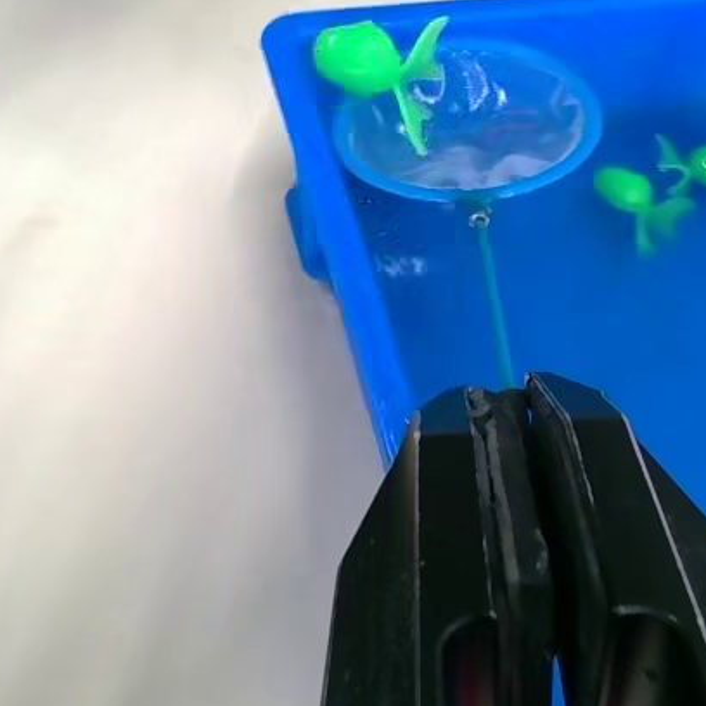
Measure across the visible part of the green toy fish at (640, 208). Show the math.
Actual span ≈ 3.5 cm
Endpoints: (597, 175), (671, 232)
Span in pixels = √((671 - 597)² + (232 - 175)²) = 93 px
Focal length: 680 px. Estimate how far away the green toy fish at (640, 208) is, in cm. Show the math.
Distance = focal length · actual span / span in pixels = 680 · 3.5 / 93 = 25.6 cm
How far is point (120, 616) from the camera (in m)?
0.174
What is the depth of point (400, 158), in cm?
20.0
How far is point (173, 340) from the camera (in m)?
0.211
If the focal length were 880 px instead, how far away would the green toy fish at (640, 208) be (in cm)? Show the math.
Distance = focal length · actual span / span in pixels = 880 · 3.5 / 93 = 33.1 cm
